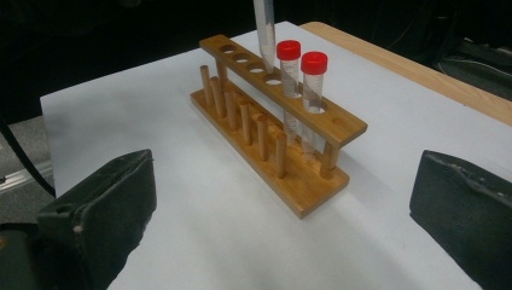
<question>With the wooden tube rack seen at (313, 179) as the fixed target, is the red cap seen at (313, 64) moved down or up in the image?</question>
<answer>Down.</answer>
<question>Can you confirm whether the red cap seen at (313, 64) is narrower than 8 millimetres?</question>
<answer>No.</answer>
